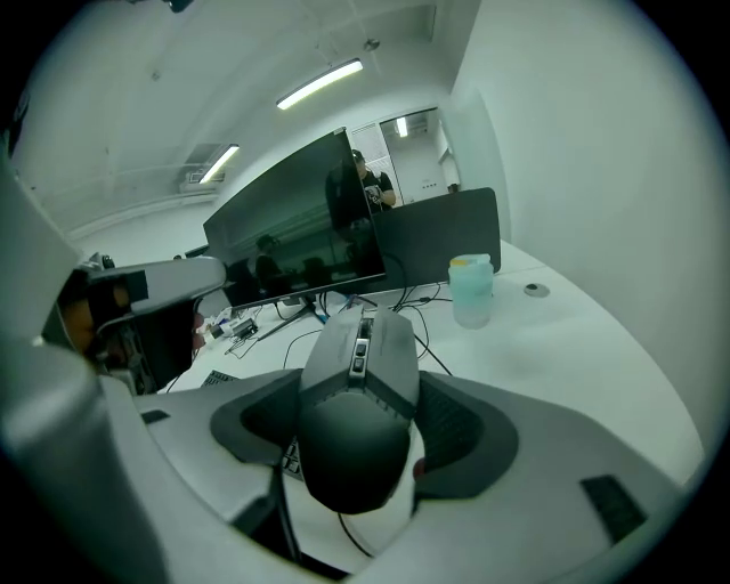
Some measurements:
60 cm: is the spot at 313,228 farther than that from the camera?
No.
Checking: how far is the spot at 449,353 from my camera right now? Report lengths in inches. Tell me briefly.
The spot at 449,353 lies at roughly 11.0 in from the camera.
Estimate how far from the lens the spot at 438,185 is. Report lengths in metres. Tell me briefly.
The camera is separated from the spot at 438,185 by 2.418 m.
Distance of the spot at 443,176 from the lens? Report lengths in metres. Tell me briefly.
In camera coordinates, the spot at 443,176 has a depth of 2.330 m.
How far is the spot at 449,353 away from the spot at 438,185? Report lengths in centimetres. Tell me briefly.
The 3D distance between the spot at 449,353 and the spot at 438,185 comes to 297.7 cm.
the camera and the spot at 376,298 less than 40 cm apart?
No.
